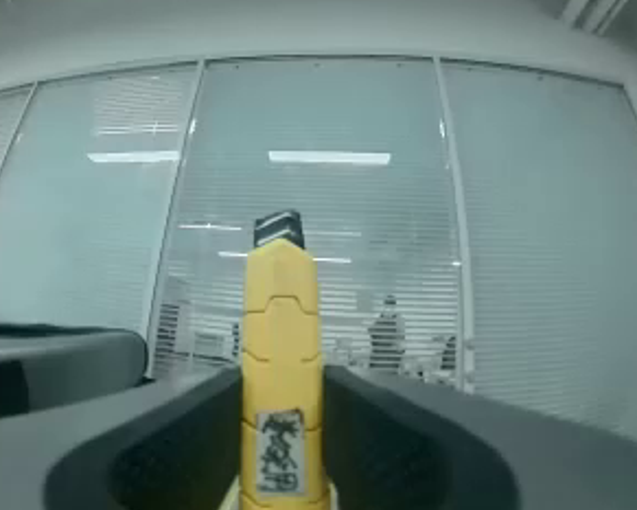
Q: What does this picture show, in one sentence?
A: A gripper holds a yellow tool upright in front of large glass panels with blinds in an indoor space.
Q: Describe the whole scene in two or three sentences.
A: A yellow object with a dark, silver-striped tip and a worn label stands upright between the dark pads of a gripper. Behind it is a wall of tall glass panels with horizontal blinds and reflections of bright ceiling lights. A blurry figure and some office-like clutter can be made out low in the glass.
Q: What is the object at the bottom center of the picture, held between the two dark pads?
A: A yellow utility knife
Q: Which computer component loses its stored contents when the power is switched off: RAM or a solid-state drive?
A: RAM
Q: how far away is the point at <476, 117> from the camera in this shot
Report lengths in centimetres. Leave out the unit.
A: 121.9
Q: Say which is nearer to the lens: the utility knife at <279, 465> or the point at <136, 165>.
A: utility knife at <279, 465>
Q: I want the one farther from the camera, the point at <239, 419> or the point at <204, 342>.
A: point at <204, 342>
